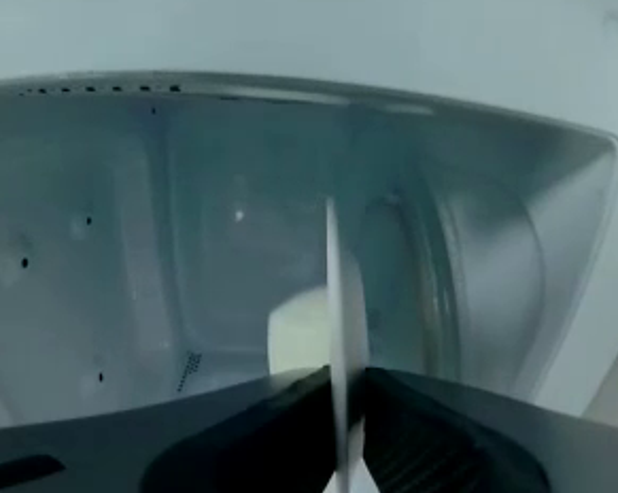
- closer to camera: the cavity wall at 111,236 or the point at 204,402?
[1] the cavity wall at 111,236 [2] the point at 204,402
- [2] the point at 204,402
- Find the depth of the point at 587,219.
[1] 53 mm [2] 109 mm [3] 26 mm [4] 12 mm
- [1] 53 mm
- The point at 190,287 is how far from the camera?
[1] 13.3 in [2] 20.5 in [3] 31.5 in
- [1] 13.3 in
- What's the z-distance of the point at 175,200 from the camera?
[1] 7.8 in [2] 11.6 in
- [2] 11.6 in
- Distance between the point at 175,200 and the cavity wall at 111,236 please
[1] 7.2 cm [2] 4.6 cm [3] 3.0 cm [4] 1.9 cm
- [1] 7.2 cm
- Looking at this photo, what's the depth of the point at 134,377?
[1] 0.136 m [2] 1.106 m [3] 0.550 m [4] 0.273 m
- [4] 0.273 m
